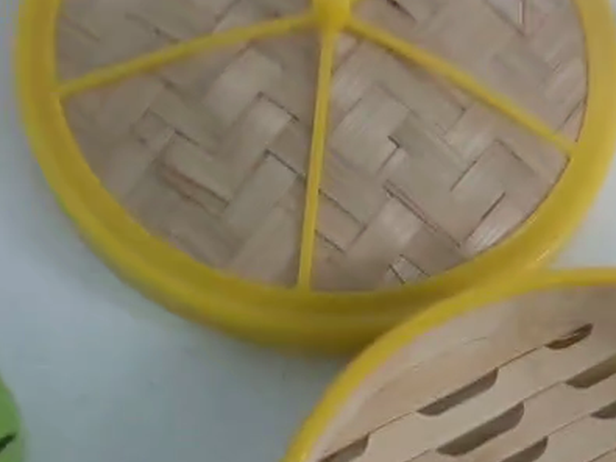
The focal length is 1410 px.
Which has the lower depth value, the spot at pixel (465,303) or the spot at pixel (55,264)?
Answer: spot at pixel (465,303)
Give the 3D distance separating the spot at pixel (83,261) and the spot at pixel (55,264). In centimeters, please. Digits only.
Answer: 1.0
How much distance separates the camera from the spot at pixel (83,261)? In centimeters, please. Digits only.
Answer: 50.4
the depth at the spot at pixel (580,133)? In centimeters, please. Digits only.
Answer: 50.7
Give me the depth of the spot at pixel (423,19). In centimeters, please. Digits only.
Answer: 51.4
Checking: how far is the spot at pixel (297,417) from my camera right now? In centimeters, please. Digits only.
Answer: 48.2
